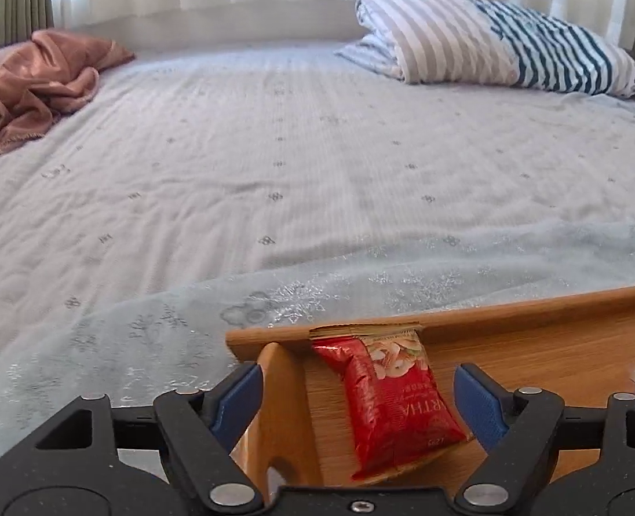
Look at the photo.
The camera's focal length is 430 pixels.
1. Looking at this photo, what's the depth of pixel <226, 191> (cm)?
43.2 centimetres
2. Pixel <113, 32> from pixel <281, 143>, distance (cm)?
107.5 centimetres
3. camera to pixel <557, 167> distance pls
Use cm.
53.2 centimetres
4. please estimate depth for pixel <281, 143>
Use cm.
54.3 centimetres
5. Could you estimate how far pixel <528, 459> is from the camera (cm)?
6.4 centimetres
6. depth of pixel <604, 163>
Use cm.
57.0 centimetres
7. What's the distance from my viewpoint to pixel <113, 32> (cm)?
117.3 centimetres
8. Need depth of pixel <437, 361> from the camera. Use cm.
24.3 centimetres
